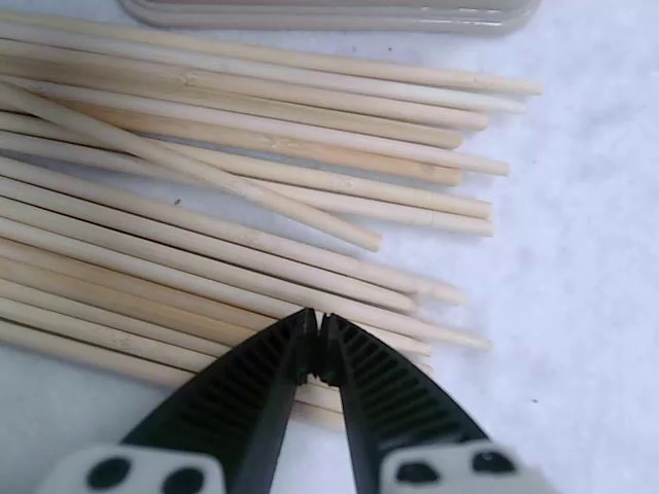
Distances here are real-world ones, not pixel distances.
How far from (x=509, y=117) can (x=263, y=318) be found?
0.377ft

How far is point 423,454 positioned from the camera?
0.079 m

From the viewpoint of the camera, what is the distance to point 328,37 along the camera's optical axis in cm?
16.7

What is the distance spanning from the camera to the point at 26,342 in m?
0.147

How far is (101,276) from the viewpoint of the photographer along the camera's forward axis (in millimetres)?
153

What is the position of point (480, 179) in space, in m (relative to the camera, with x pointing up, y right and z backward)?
(0.025, 0.051, -0.168)

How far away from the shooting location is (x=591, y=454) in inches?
6.29

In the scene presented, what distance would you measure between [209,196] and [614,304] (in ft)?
0.486

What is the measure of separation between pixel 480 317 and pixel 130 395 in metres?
0.120

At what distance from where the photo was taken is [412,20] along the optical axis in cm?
16.6

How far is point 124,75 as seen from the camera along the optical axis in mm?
159

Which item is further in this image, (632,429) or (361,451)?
(632,429)

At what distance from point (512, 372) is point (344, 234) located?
0.075 meters

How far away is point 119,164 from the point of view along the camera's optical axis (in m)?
0.155

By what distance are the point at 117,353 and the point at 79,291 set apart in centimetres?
2.4

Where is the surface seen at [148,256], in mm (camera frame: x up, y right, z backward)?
(-3, -63, -153)

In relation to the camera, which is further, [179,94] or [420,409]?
[179,94]

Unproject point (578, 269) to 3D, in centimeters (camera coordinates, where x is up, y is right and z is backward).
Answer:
(-0.8, 8.6, -16.8)

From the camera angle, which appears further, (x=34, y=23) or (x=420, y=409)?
(x=34, y=23)

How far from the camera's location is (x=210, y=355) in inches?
5.94

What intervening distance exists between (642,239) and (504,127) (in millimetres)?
65
